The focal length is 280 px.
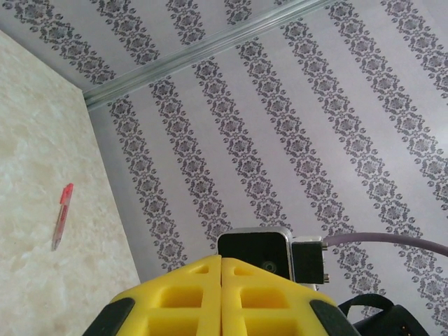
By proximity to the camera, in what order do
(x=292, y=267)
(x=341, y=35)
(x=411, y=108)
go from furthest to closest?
(x=341, y=35) > (x=411, y=108) > (x=292, y=267)

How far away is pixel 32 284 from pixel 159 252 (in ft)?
1.187

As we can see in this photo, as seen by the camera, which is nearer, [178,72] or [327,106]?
[327,106]

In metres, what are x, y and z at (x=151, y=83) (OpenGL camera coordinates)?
(-0.196, 0.248, -0.785)

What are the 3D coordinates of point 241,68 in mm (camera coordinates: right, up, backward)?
(60, 282, -759)

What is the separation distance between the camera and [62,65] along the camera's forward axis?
0.649 metres

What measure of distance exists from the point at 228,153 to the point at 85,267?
0.417 meters

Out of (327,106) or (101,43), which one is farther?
(327,106)

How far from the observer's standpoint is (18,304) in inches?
12.67

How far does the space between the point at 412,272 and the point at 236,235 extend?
655 millimetres

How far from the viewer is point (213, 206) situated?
703 millimetres

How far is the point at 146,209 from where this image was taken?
72.2 cm

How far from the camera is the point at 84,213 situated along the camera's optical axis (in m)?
0.527

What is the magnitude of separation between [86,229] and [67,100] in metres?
0.326

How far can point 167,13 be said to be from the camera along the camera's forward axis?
631mm

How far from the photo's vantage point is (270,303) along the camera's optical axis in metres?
0.068

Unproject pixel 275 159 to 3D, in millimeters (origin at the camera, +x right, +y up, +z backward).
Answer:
(143, 28, -705)

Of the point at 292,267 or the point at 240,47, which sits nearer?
the point at 292,267

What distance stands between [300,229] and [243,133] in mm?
281

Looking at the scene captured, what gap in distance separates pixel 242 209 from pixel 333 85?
0.402 m

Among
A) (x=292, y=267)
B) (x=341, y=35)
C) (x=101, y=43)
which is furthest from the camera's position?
(x=341, y=35)

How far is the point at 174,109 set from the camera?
0.764 metres

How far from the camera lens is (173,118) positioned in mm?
760
